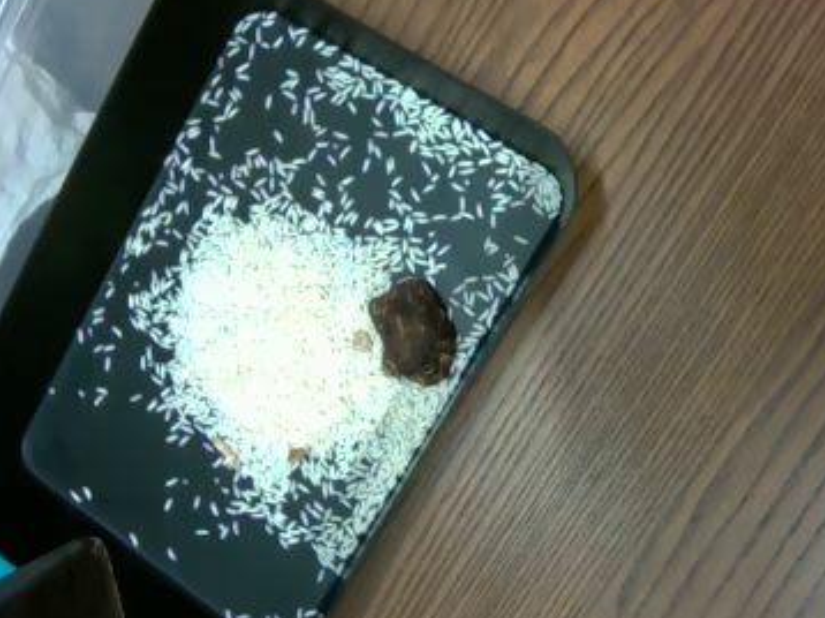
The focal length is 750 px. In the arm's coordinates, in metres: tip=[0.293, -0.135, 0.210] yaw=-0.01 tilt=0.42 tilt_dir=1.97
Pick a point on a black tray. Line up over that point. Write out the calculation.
Black tray: at (24, 506)
Where the gripper would land: (565, 368)
Offset right in the image ≈ -0.251 m
Offset up in the image ≈ -0.072 m
Image right, in the arm's axes = (cos(yaw), sin(yaw)) = (cos(-0.01), sin(-0.01)) = (1.000, -0.010)
Image up, in the arm's axes = (-sin(yaw), cos(yaw)) = (0.010, 1.000)
Move = offset right × image right + offset up × image up = -0.251 × (1.000, -0.010) + (-0.072) × (0.010, 1.000) = (-0.252, -0.069) m
New position = tip + move = (0.293, -0.135) + (-0.252, -0.069) = (0.041, -0.204) m
Length of the move = √((-0.252)² + (-0.069)²) = 0.261 m
Lined up to begin with (within 0.02 m)? 0.261 ≥ 0.02, so no
